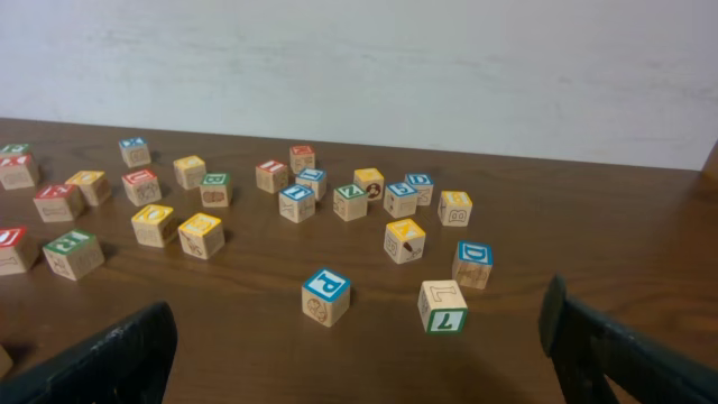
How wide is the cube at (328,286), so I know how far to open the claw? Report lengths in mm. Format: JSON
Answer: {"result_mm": 43}
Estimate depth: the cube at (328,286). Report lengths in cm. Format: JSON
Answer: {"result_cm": 29.3}
